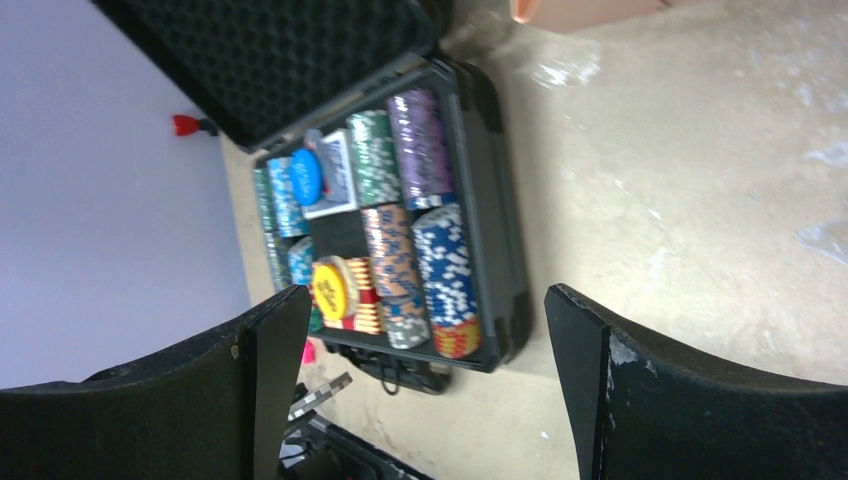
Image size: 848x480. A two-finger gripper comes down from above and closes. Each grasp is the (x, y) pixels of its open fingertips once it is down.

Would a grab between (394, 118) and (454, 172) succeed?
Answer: No

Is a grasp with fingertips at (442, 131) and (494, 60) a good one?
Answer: No

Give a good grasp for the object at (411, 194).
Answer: [[393, 159], [457, 124]]

